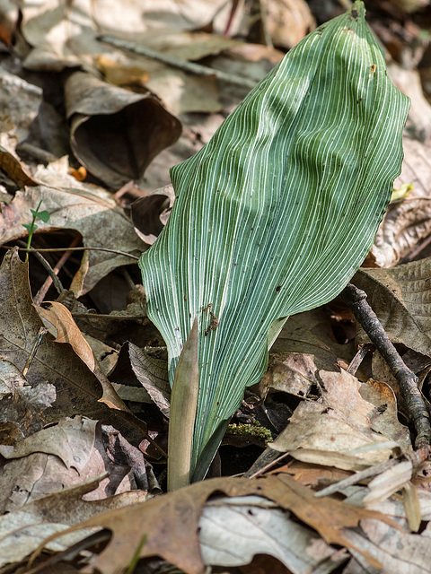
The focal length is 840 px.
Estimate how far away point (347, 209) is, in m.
0.347
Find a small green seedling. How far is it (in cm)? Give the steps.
Location: (33, 224)
Endpoints: (25, 261), (42, 199)
Span in the image = sqrt((42 - 25)^2 + (261 - 199)^2) = 64 px
Physical span ≈ 3.0 cm
Depth = focal length * physical span / span in the image = 840 * 3.0 / 64 = 39.4 cm
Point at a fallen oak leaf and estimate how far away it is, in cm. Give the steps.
Location: (185, 517)
Endpoints: (39, 546), (390, 519)
Span in the image = sqrt((390 - 39)^2 + (546 - 519)^2) = 352 px
Physical span ≈ 11.3 cm
Depth = focal length * physical span / span in the image = 840 * 11.3 / 352 = 27.0 cm
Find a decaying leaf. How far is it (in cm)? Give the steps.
Location: (260, 535)
Endpoints: (199, 521), (345, 557)
Span in the image = sqrt((345 - 199)^2 + (557 - 521)^2) = 150 px
Physical span ≈ 4.9 cm
Depth = focal length * physical span / span in the image = 840 * 4.9 / 150 = 27.4 cm
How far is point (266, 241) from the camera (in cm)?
34.4
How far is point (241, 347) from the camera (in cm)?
32.8
